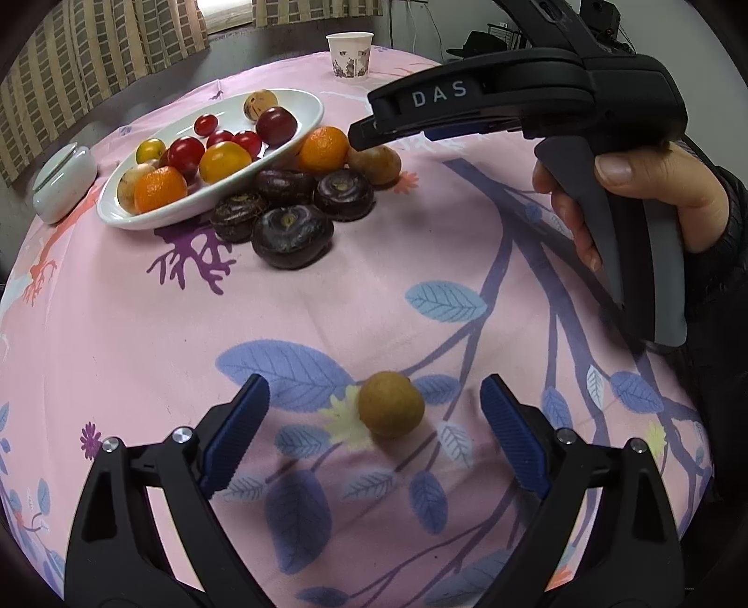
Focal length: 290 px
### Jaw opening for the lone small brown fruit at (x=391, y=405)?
roughly 2.6 centimeters

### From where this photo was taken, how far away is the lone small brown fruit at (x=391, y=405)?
roughly 10.7 centimeters

